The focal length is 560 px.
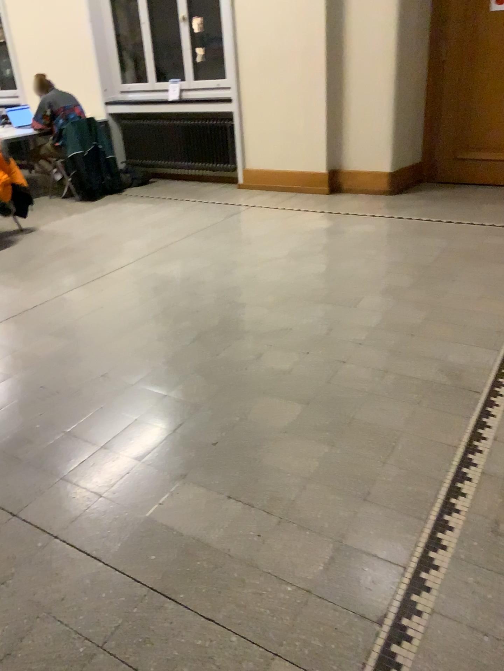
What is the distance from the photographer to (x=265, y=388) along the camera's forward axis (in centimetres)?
248

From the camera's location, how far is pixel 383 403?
7.59ft

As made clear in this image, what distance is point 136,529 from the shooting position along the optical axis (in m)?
1.78

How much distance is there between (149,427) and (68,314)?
4.59ft

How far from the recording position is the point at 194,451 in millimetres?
2113

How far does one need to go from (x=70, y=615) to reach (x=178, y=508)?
0.46 m

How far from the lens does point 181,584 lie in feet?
5.17

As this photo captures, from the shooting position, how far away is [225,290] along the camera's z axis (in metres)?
3.54

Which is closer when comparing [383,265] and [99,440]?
[99,440]

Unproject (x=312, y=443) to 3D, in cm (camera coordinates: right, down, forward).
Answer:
(23, 43, 211)

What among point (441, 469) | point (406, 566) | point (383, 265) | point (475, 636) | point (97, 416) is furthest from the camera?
point (383, 265)

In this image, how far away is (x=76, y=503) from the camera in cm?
190

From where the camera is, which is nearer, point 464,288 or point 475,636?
point 475,636

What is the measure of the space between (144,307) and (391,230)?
7.03 ft

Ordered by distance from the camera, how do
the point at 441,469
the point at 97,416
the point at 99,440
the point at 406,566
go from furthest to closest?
the point at 97,416 > the point at 99,440 > the point at 441,469 > the point at 406,566

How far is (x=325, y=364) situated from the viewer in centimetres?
263

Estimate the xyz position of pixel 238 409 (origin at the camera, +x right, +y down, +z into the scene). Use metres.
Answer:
(-0.05, 0.34, 2.34)

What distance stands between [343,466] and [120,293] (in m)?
2.15

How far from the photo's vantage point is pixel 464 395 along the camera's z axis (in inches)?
91.0

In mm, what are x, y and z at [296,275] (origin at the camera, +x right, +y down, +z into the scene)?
(303, -352, 3705)

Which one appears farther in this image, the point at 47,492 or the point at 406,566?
the point at 47,492

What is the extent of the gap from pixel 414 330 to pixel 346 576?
1592mm

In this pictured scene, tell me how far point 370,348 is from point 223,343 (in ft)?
2.44
